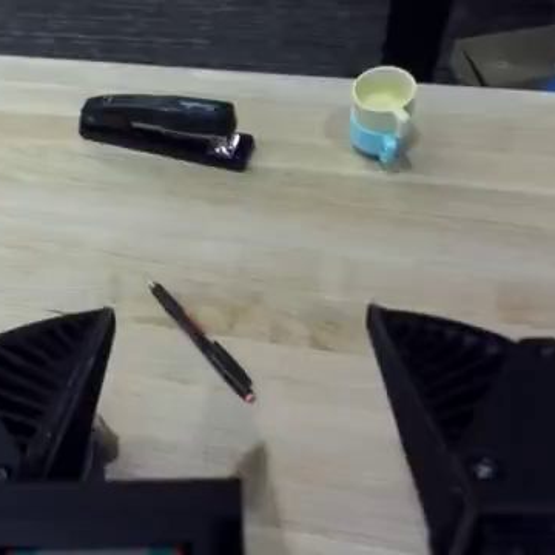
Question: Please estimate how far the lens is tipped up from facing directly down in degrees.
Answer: 29

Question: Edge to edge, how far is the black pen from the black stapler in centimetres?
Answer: 13.7

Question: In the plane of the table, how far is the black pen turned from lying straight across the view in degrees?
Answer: 45

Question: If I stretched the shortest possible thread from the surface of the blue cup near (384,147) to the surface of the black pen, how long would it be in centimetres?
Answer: 22.5

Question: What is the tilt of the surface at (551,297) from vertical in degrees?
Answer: 90

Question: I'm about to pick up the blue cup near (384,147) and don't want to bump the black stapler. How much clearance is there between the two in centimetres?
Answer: 9.5

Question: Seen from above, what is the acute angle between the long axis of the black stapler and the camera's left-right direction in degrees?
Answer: 14

